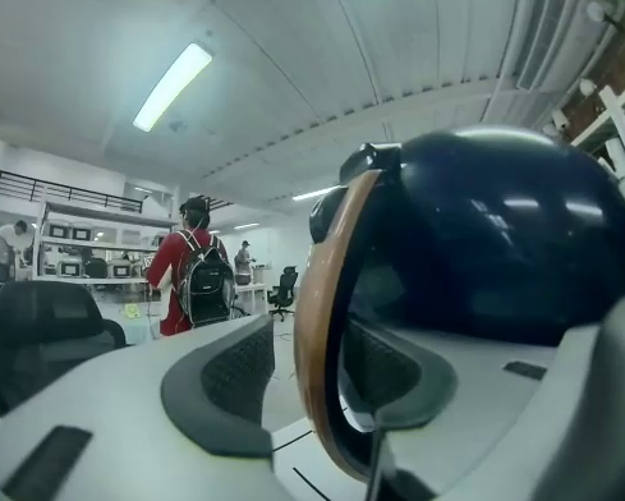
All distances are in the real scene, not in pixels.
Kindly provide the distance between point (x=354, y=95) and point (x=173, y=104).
About 199.3 centimetres.
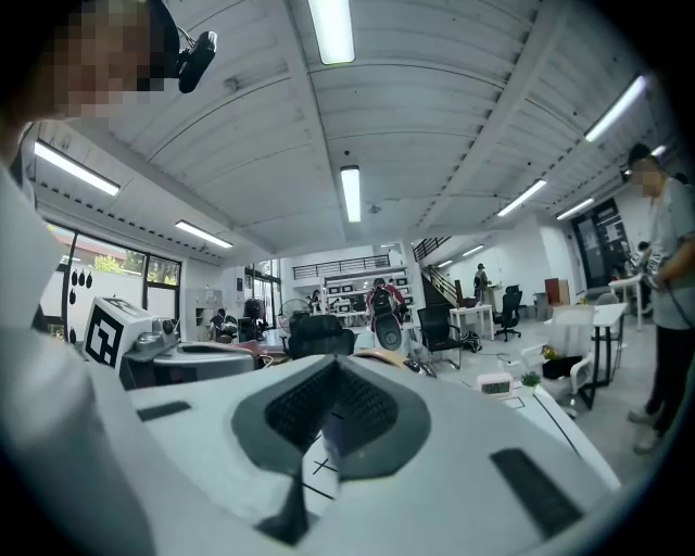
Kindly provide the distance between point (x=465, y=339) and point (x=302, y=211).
About 390.1 centimetres.
